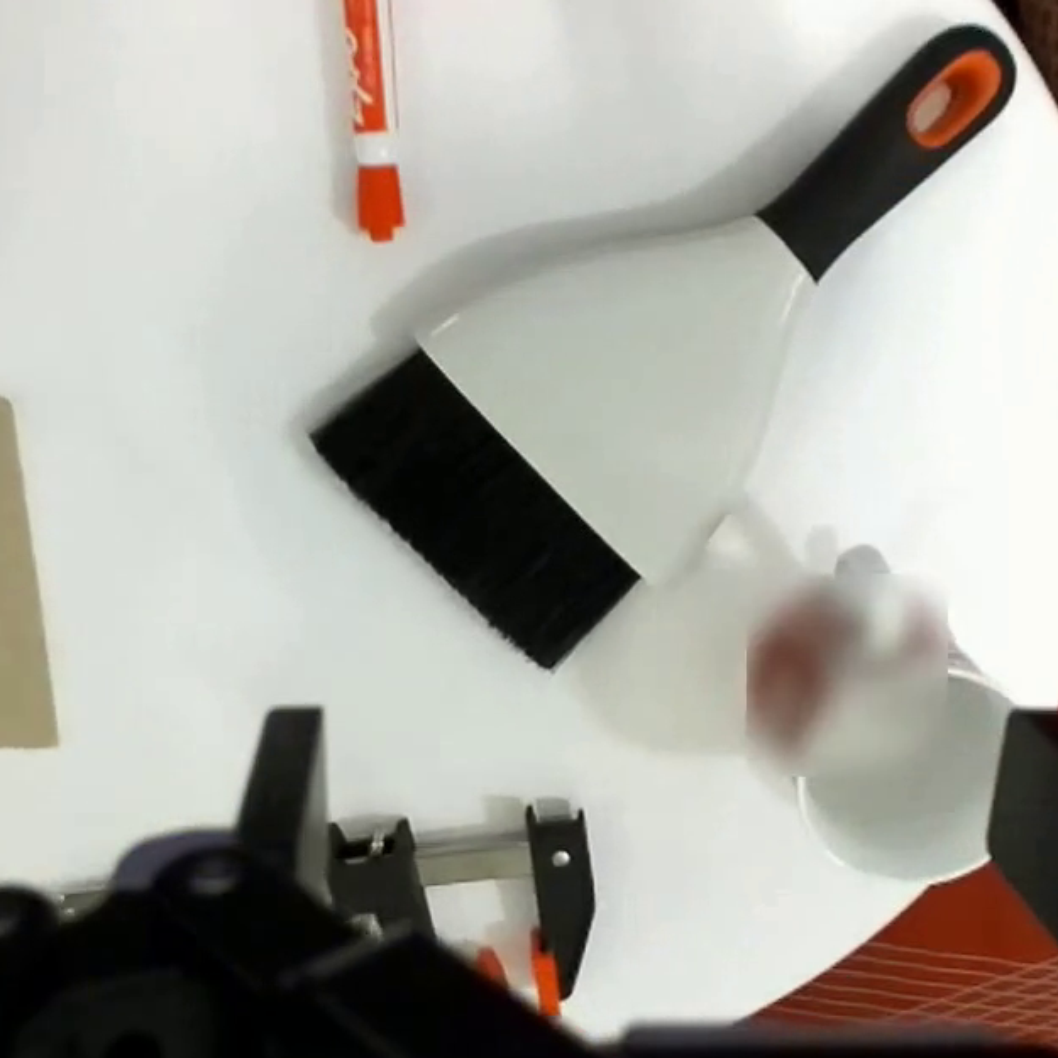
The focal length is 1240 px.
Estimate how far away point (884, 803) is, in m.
0.541
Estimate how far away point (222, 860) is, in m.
0.116
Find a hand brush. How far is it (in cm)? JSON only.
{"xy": [544, 446], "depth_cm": 49.4}
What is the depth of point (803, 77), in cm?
46.4
